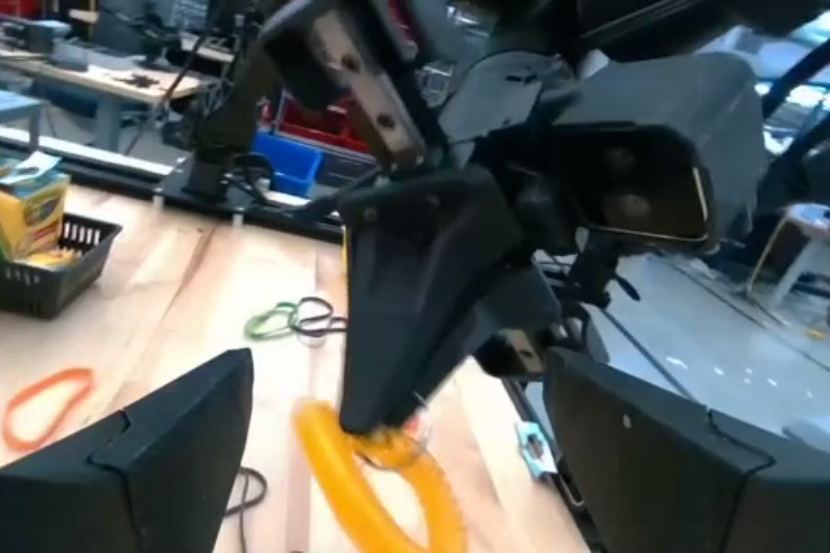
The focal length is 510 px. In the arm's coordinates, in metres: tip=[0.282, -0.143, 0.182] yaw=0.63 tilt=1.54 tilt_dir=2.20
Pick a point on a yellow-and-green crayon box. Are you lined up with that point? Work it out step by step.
Yellow-and-green crayon box: pixel (19, 227)
Going straight down, the gripper lands at: (362, 482)
Offset right in the image: about -0.245 m
Offset up in the image: about 0.272 m
Image right, in the arm's axes = (cos(yaw), sin(yaw)) = (cos(0.63), sin(0.63)) = (0.808, 0.589)
Image up, in the arm's axes = (-sin(yaw), cos(yaw)) = (-0.589, 0.808)
Move = offset right * image right + offset up * image up = -0.245 * (0.808, 0.589) + 0.272 * (-0.589, 0.808) = (-0.358, 0.075) m
Target = tip + move = (0.282, -0.143) + (-0.358, 0.075) = (-0.076, -0.068) m
Distance to move = sqrt((-0.358)^2 + 0.075^2) = 0.366 m
Lined up (within 0.02 m)? 0.366 >= 0.02, so no
